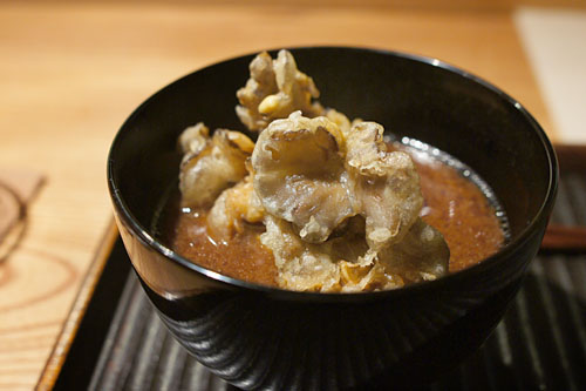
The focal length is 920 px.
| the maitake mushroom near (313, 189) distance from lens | 25.0 cm |
